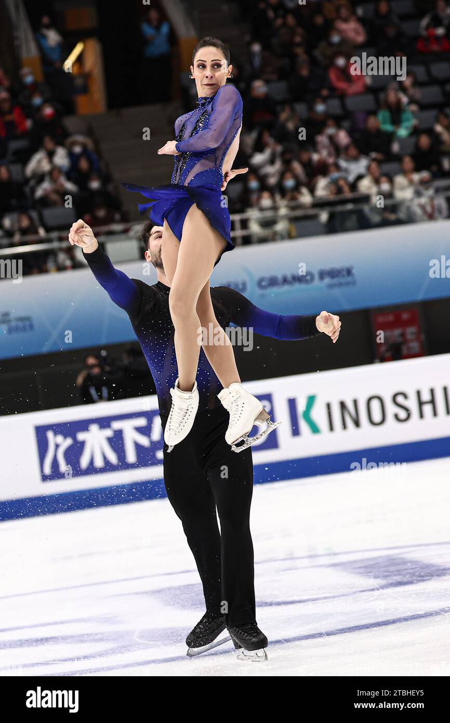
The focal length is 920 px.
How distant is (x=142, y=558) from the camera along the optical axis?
227 inches

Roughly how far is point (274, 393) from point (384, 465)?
1.18m

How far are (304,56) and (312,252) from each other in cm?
467

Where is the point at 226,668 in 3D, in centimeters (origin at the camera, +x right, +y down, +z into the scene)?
(1, 111, 332)

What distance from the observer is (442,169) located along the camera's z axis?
11438 mm

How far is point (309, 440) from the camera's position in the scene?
8008mm

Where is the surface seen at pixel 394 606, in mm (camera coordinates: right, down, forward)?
(738, 1067, 4016)

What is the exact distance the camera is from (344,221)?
9.21m

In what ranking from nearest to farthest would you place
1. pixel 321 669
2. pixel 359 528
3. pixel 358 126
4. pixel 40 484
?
pixel 321 669, pixel 359 528, pixel 40 484, pixel 358 126

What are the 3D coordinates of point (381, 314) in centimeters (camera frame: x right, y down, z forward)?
(160, -47, 937)

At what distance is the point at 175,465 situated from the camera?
3566 mm

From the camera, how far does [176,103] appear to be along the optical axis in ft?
45.0

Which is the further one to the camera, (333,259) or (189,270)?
(333,259)

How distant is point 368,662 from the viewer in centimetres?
320

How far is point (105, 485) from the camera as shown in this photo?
7.72 metres

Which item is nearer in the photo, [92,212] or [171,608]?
[171,608]

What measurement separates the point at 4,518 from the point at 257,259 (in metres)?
3.49

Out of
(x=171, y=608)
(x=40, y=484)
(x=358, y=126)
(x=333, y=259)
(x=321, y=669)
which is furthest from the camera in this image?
(x=358, y=126)

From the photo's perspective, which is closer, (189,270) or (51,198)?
(189,270)

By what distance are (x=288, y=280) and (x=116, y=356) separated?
6.76ft

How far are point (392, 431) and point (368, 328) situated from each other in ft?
4.96

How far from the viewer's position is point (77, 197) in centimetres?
1056

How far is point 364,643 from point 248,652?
1.46ft
